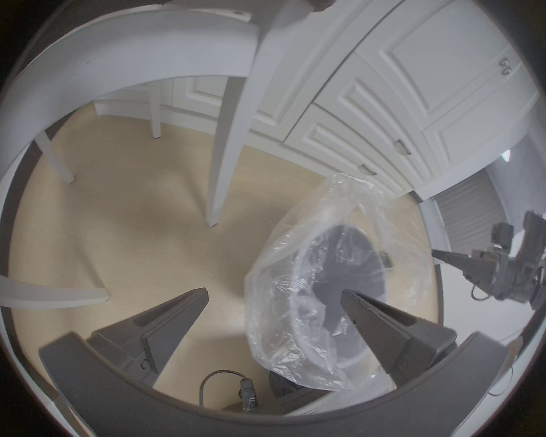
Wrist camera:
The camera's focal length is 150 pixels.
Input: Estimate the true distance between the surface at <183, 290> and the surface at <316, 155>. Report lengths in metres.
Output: 0.619 metres.
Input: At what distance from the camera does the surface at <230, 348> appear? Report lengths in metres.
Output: 0.277 metres.
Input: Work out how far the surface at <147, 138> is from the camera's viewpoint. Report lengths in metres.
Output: 0.362 metres.
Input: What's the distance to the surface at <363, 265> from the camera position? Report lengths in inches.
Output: 10.5 inches.
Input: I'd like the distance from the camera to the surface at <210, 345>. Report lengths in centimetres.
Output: 26.3 centimetres.
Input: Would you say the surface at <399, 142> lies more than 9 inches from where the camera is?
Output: Yep.
